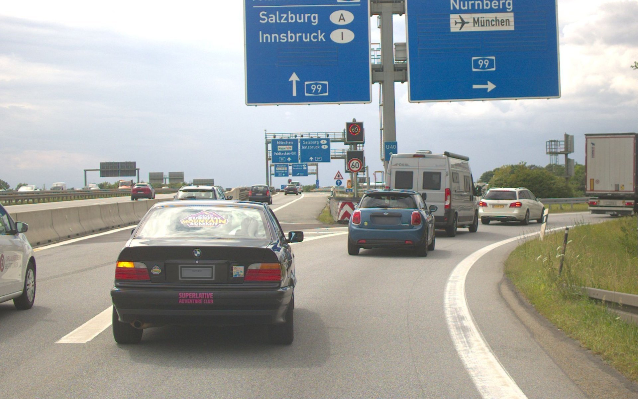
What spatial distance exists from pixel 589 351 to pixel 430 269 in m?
10.4

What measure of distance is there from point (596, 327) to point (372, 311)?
3045mm

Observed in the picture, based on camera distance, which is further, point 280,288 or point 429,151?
point 429,151

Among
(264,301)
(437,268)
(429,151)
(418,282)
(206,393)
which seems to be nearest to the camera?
(206,393)

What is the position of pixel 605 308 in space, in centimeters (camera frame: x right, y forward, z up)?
(313, 1233, -121)

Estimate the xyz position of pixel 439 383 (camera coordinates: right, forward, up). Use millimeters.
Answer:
(946, 8782, -1442)

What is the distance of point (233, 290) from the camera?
31.9 feet

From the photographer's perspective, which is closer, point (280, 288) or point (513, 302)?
point (280, 288)

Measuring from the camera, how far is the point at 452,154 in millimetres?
33863

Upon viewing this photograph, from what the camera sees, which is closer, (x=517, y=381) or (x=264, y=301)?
(x=517, y=381)

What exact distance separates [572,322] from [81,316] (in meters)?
5.51

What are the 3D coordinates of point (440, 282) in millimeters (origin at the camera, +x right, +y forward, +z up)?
(1931, 17721, -1348)

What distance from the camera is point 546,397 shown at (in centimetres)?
822

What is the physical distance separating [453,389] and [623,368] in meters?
1.77

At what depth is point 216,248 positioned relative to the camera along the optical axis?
10.2m

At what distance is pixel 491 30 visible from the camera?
52016 millimetres

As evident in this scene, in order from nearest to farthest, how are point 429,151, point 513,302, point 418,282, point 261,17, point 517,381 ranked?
1. point 517,381
2. point 513,302
3. point 418,282
4. point 429,151
5. point 261,17

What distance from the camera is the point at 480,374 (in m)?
9.17

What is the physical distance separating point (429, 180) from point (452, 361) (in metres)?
24.2

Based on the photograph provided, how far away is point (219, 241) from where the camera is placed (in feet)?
32.6

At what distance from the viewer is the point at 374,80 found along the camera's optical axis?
2045 inches

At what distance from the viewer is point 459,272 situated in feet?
66.2

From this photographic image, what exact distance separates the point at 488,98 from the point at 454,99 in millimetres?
1552
